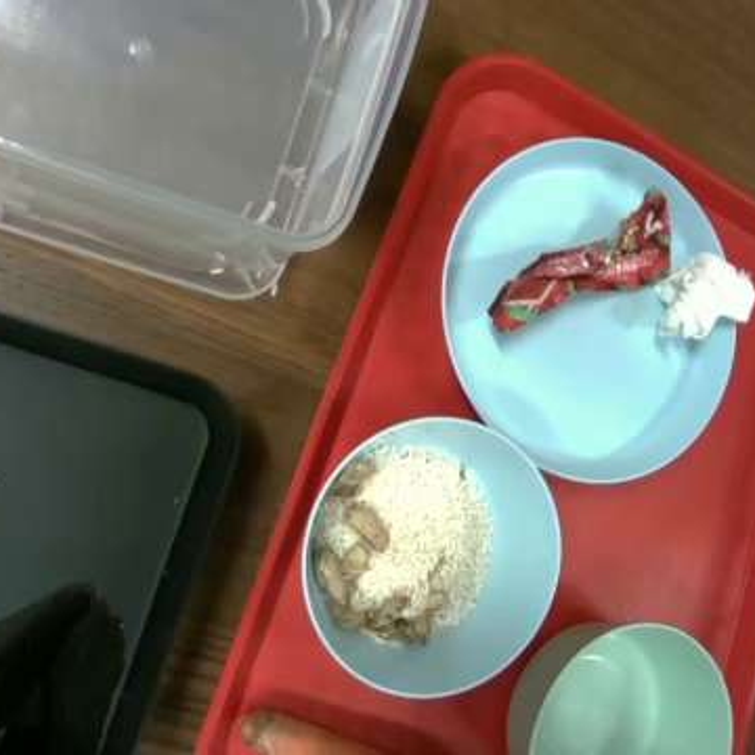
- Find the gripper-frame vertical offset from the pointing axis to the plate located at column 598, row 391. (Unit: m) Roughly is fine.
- Down by 0.10 m
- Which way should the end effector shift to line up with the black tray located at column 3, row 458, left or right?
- Left
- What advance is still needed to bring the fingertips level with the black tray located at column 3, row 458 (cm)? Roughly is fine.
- 16 cm
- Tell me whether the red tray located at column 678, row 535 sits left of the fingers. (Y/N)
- N
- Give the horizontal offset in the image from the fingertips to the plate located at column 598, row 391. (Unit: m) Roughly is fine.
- Right by 0.09 m
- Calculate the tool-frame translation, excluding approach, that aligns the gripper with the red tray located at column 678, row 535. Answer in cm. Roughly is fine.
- Right by 14 cm and down by 19 cm
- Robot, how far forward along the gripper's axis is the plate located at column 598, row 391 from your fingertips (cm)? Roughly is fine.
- 27 cm
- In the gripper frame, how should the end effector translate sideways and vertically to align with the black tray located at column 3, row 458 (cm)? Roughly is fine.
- Left by 18 cm and down by 8 cm
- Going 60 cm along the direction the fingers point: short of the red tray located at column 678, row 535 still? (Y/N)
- N
